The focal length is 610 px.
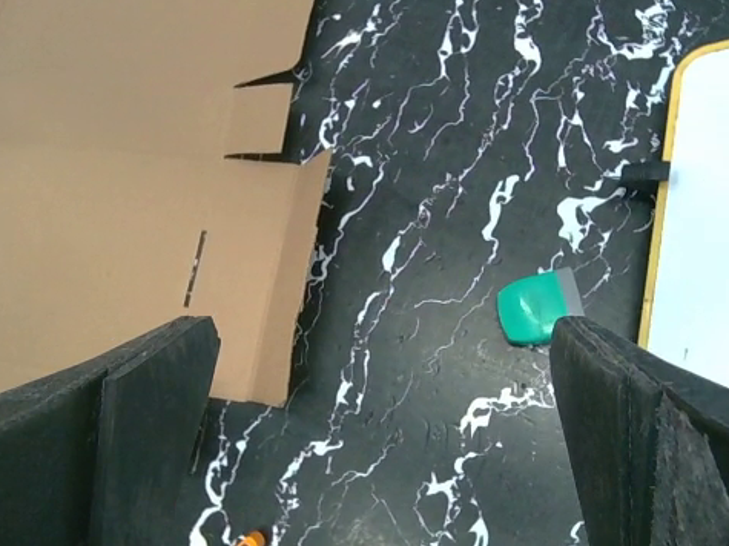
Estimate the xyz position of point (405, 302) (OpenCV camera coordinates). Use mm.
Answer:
(29, 21, 420)

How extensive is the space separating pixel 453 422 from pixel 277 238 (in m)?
0.18

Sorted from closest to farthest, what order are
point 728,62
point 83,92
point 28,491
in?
point 28,491
point 728,62
point 83,92

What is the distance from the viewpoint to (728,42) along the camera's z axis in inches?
14.34

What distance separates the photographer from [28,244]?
1.648ft

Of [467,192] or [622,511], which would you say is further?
[467,192]

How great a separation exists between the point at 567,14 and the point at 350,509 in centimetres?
39.1

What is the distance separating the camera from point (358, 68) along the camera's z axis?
1.560ft

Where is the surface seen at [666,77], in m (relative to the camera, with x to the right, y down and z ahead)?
(0.219, -0.142, 0.416)

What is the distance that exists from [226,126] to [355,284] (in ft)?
0.56

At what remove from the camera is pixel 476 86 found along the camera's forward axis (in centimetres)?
44.8

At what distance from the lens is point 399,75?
0.47 meters

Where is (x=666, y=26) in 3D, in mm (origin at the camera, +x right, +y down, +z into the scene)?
(224, -183, 425)

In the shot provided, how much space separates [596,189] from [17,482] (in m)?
0.40

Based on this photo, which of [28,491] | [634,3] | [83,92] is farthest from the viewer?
[83,92]

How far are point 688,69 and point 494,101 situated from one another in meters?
0.13

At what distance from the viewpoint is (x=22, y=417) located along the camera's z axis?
0.08m

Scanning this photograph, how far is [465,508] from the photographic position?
1.243 feet

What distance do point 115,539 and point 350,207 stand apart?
1.182ft

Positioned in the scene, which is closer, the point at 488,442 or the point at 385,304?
the point at 488,442

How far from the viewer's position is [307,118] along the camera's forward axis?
0.47m

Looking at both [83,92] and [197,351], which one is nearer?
[197,351]

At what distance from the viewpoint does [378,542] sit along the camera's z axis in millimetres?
386
